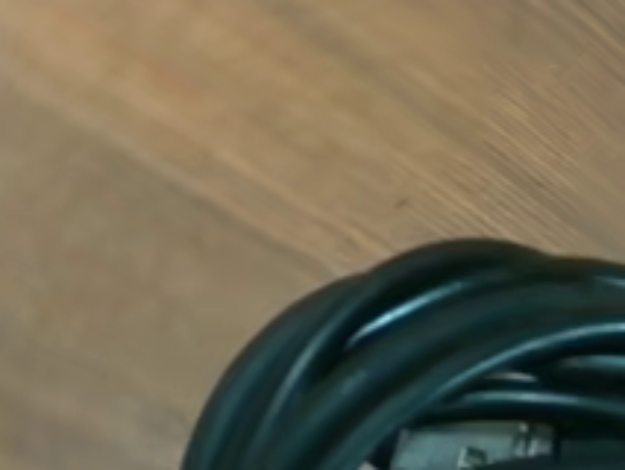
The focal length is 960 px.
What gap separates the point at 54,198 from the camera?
22.3 centimetres

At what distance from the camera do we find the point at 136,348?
23.0cm

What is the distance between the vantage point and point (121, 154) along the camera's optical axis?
9.15 inches

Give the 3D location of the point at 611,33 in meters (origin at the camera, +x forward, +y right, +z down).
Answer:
(0.313, 0.092, -0.062)

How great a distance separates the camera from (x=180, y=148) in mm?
240

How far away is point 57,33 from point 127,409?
92mm

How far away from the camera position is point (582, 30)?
307 millimetres

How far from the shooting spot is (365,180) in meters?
0.266

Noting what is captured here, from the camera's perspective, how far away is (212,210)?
0.243m

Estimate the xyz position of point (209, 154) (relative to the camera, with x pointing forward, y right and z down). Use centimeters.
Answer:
(24.4, -2.7, -2.0)

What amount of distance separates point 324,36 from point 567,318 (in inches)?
7.13

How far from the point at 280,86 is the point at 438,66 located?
2.02 inches

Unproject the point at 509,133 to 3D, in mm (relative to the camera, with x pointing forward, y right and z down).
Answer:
(291, 57, -29)

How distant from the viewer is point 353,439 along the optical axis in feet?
0.279

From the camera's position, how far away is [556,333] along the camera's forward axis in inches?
3.65

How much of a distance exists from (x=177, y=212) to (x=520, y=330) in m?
0.156
